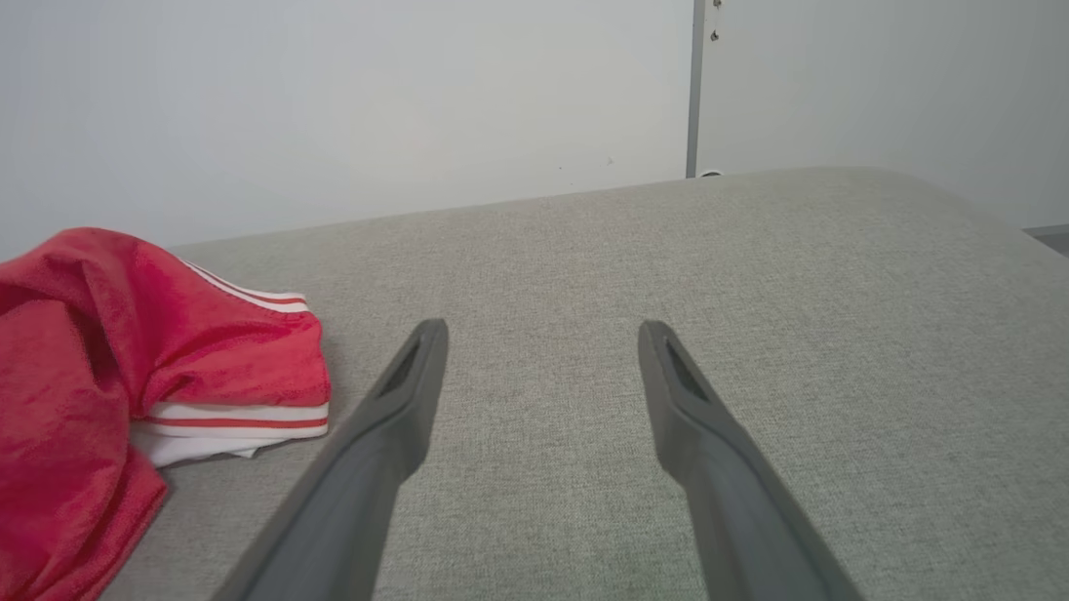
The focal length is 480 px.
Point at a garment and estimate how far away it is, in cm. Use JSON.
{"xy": [93, 343], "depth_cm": 18.7}
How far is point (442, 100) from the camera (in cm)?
56.5
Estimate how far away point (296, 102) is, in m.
0.553
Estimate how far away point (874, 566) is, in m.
0.152
